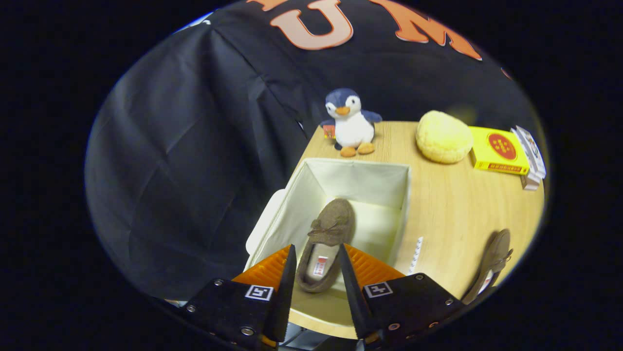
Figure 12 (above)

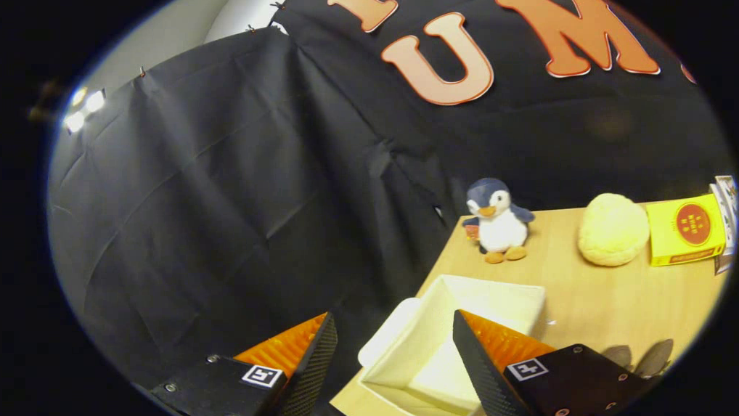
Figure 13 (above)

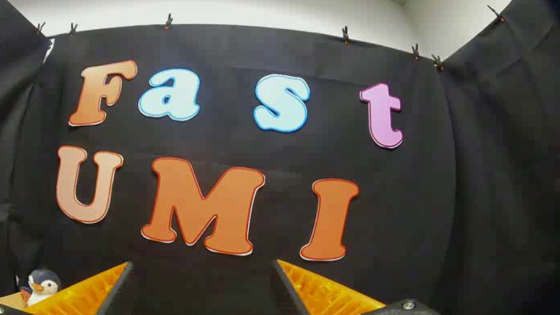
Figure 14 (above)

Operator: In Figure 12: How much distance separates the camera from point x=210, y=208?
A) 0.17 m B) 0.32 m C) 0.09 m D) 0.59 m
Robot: D
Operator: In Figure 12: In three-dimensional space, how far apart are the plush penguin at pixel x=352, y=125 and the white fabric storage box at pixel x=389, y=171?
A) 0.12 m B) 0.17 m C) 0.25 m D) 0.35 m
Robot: C
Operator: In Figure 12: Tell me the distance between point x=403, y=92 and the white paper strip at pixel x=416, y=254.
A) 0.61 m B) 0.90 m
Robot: A
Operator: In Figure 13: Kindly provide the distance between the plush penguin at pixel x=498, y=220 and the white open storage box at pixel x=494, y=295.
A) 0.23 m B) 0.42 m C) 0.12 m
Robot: A
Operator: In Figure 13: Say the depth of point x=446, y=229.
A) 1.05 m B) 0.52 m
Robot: A
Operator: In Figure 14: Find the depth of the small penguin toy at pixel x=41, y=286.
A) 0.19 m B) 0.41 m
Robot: B
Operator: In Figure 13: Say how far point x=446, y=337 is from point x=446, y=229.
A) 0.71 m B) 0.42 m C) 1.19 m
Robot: A
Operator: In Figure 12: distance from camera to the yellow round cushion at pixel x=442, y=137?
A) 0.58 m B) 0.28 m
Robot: B
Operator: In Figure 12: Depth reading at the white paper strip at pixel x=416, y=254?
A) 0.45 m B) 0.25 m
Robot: B
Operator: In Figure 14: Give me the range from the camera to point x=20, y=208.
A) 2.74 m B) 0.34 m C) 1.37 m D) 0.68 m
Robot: D
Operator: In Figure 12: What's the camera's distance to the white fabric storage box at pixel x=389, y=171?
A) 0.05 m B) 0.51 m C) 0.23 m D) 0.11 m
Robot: C
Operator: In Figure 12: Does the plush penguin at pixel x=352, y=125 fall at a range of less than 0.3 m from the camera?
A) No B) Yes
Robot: A
